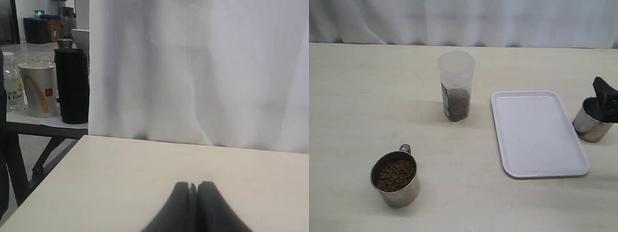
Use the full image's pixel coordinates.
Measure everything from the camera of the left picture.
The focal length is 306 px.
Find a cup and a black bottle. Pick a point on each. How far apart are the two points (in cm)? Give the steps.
Cup: at (39, 89), depth: about 78.0 cm
Black bottle: at (73, 85), depth: about 77.6 cm
Difference in the image plane: about 8.8 cm
Depth difference = 78.0 - 77.6 = 0.4 cm
Total distance = sqrt(difference in the image plane^2 + depth difference^2) = sqrt(8.8^2 + 0.4^2) = 8.8 cm
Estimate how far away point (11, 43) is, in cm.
372.4
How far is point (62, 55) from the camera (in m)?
0.745
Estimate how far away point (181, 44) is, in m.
0.616
